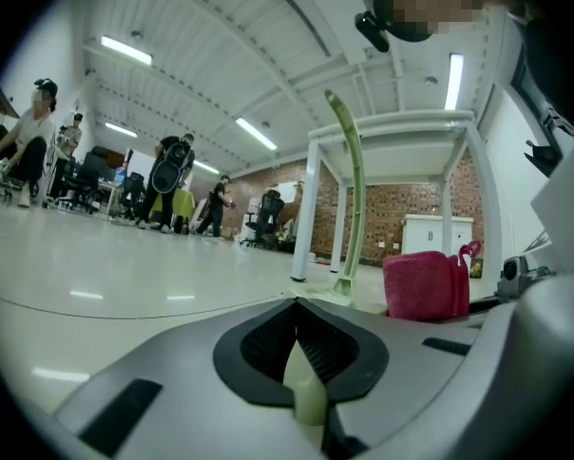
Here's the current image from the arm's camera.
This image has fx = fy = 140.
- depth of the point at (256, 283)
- about 47.9 centimeters
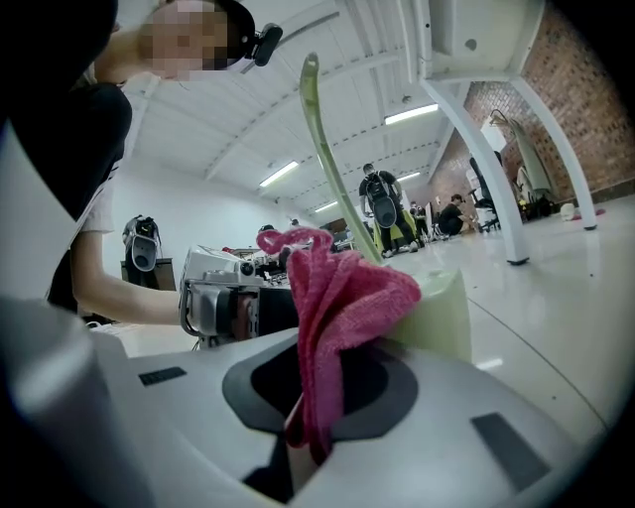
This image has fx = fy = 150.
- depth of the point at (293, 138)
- about 275.5 centimeters
